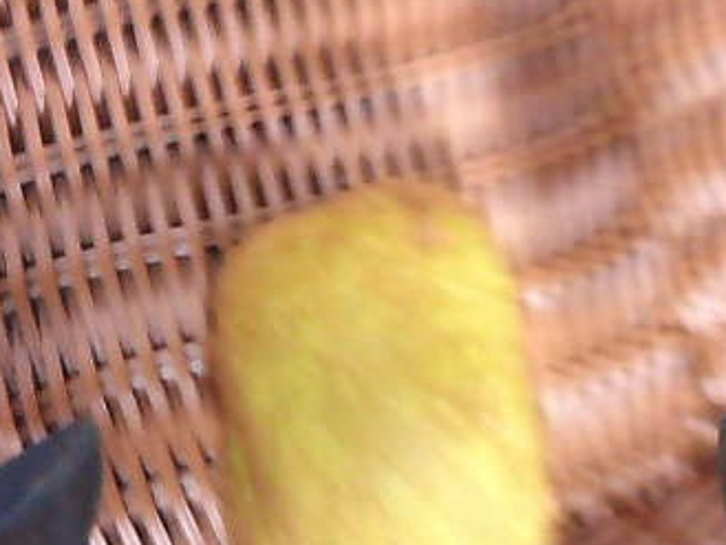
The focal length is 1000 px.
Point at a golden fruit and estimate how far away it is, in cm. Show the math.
Location: (380, 411)
Edge pixels: (221, 445), (537, 396)
Span in pixels = sqrt((537 - 221)^2 + (445 - 396)^2) = 320 px
Actual span: about 4.8 cm
Depth = focal length * actual span / span in pixels = 1000 * 4.8 / 320 = 15.0 cm
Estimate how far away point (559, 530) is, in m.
0.19
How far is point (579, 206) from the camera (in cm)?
20.3
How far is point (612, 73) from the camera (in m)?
0.20
